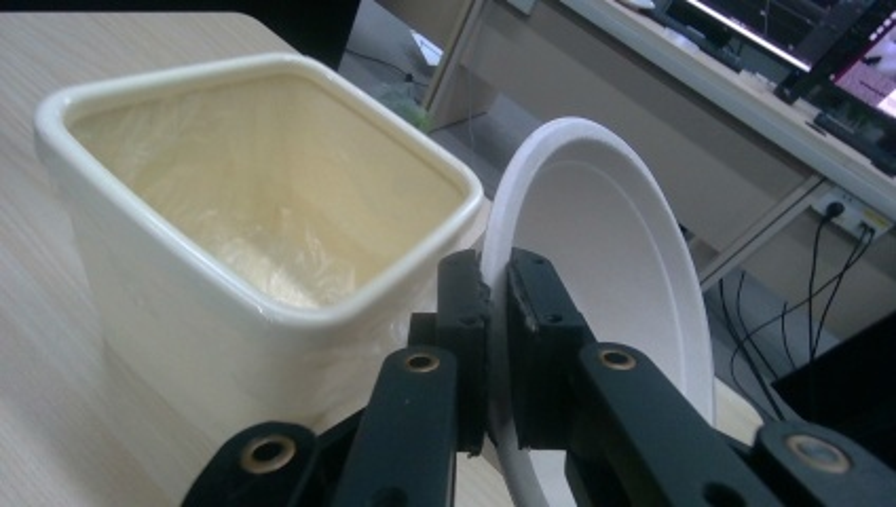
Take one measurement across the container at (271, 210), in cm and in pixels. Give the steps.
True span ≈ 20.4 cm
Edge pixels: (126, 361), (331, 72)
Span in pixels = √((331 − 126)² + (361 − 72)²) = 354 px
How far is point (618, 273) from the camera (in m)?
0.207
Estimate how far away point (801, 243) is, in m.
1.311
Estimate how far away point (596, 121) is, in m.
1.439
